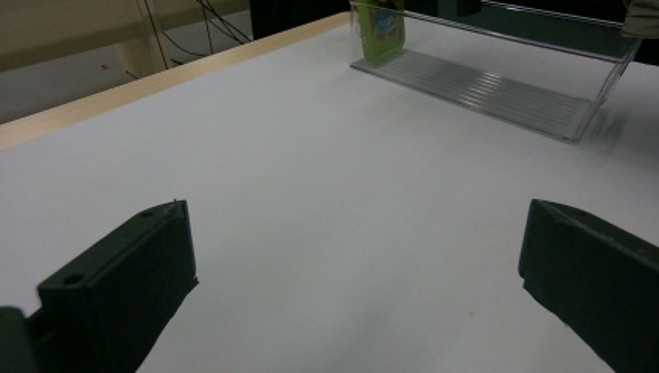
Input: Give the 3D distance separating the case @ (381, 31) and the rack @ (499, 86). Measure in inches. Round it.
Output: ~5in
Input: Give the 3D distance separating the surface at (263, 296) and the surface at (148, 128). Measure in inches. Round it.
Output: ~8in
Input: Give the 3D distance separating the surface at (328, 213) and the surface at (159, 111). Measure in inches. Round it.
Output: ~8in
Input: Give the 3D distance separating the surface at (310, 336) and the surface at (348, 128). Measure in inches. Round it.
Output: ~8in
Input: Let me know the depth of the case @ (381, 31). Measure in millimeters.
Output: ~375mm
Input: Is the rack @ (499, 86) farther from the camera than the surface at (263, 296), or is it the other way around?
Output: the rack @ (499, 86)
